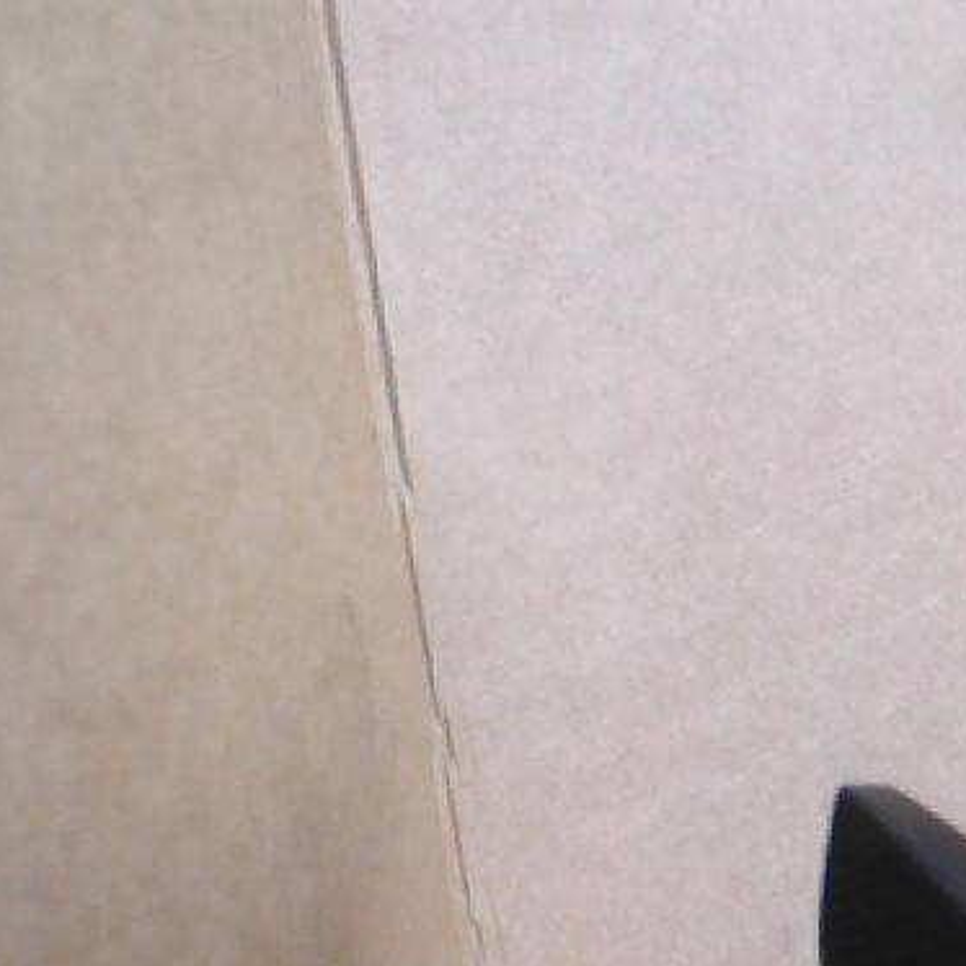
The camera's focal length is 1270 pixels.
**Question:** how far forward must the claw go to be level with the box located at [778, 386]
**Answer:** ~9.0 centimeters

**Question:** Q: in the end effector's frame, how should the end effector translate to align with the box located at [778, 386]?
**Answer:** Right by 5.2 centimeters, up by 2.7 centimeters

